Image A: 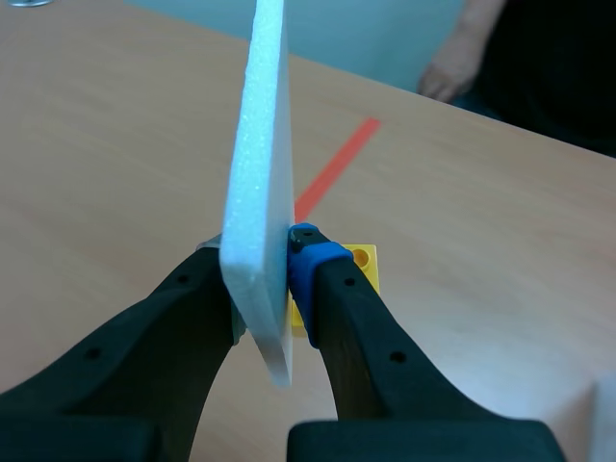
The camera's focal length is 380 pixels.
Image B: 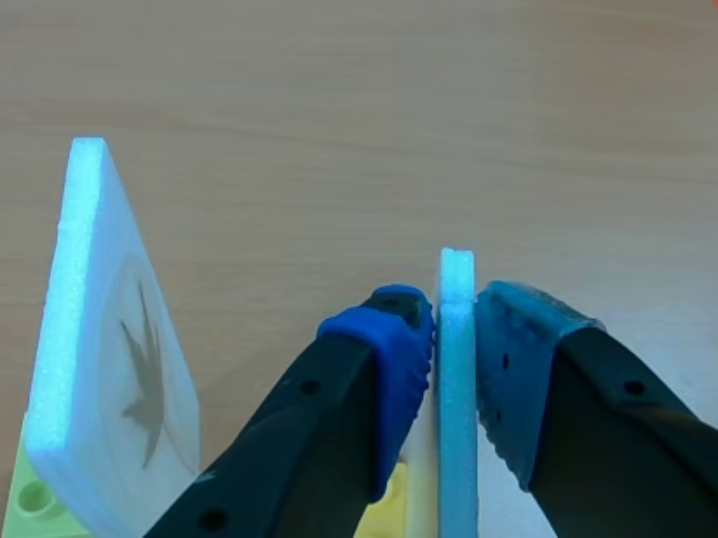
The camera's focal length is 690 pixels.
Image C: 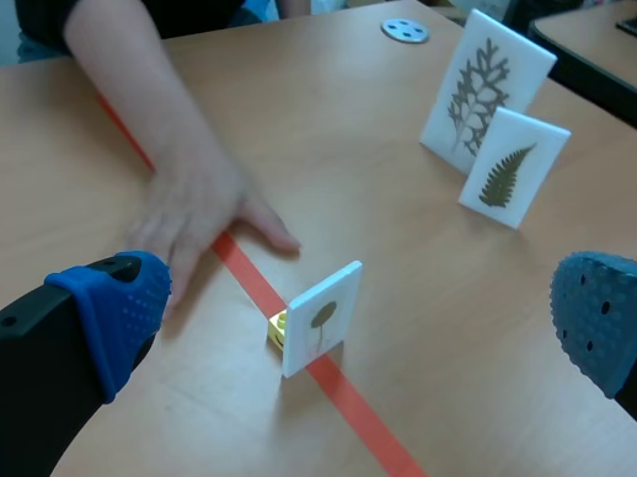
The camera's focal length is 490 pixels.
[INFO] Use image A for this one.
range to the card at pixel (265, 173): 3.0 in
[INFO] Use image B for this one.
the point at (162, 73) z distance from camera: 11.2 in
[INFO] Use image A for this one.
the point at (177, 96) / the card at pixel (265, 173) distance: 18.7 in
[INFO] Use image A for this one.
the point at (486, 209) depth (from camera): 15.9 in
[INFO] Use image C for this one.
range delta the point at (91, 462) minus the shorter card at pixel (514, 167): -6.5 in
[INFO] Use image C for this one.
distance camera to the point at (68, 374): 3.2 in
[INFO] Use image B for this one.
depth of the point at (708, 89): 12.3 in
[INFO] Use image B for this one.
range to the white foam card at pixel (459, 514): 4.5 in
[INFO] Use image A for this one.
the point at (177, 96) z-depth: 19.3 in
